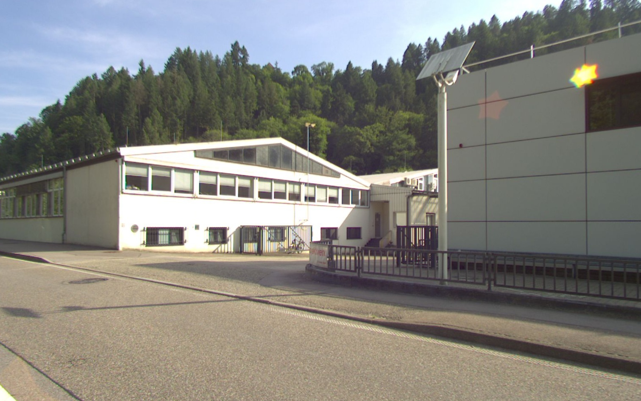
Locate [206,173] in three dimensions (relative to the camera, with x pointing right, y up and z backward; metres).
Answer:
(-6.00, 1.36, -22.04)

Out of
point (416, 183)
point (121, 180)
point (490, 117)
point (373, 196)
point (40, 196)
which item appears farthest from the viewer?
point (416, 183)

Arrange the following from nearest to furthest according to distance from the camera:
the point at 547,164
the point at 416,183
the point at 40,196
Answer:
the point at 547,164
the point at 40,196
the point at 416,183

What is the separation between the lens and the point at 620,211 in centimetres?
1251

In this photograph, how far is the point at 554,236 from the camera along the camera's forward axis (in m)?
13.6

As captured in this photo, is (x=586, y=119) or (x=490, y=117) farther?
(x=490, y=117)

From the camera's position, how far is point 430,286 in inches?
395

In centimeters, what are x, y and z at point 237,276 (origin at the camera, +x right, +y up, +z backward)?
(-206, -183, -1036)

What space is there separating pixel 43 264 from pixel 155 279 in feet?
22.6

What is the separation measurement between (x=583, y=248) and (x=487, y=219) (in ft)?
9.68

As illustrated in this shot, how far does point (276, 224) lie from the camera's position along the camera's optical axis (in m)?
25.7

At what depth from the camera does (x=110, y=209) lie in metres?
19.0

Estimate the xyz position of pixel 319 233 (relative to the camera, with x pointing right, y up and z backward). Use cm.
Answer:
(-12, -221, -2875)

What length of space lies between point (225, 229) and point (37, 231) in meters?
12.6

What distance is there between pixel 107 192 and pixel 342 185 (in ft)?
53.3

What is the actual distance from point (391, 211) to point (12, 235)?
88.8 feet

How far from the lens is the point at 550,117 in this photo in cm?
1380

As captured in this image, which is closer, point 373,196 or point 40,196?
point 40,196

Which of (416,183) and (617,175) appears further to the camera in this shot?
(416,183)

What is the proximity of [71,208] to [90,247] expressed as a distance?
311 centimetres

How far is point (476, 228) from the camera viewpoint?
15167 mm

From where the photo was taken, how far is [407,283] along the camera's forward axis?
10.4 metres

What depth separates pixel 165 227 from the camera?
65.9 ft
